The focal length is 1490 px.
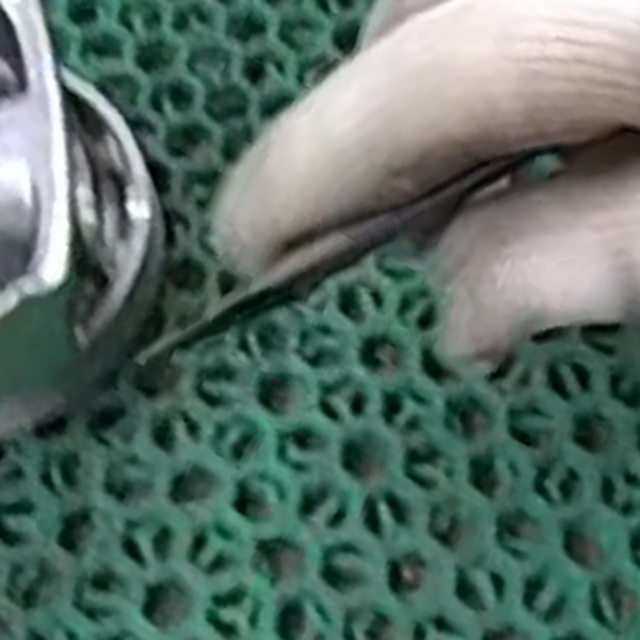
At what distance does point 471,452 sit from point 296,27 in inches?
4.13

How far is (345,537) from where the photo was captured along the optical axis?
27.4 centimetres

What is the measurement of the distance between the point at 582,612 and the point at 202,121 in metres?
0.13

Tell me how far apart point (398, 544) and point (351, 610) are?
14 mm

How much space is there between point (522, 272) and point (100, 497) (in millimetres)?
102

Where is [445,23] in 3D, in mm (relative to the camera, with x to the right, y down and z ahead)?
(17, -41, 203)

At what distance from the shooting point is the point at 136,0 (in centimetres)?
33.2

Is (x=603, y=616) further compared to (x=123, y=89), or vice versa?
(x=123, y=89)

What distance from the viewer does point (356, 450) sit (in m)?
0.28

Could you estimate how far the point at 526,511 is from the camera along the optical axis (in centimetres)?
27.2

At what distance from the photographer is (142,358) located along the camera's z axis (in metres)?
0.29

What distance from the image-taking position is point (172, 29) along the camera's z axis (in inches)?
12.87

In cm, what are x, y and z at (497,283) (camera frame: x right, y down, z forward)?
(2.6, -0.5, 21.9)

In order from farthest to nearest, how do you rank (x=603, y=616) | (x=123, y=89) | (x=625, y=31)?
1. (x=123, y=89)
2. (x=603, y=616)
3. (x=625, y=31)

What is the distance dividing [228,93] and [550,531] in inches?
4.58

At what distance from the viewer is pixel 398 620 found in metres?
0.27

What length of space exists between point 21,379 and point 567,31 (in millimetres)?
129

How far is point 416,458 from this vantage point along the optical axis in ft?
0.92

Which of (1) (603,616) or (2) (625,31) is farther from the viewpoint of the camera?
(1) (603,616)

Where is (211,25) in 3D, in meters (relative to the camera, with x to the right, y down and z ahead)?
(-0.024, -0.065, 0.327)

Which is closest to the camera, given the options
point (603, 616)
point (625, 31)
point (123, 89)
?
point (625, 31)

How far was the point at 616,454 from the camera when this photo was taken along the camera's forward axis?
27.4cm
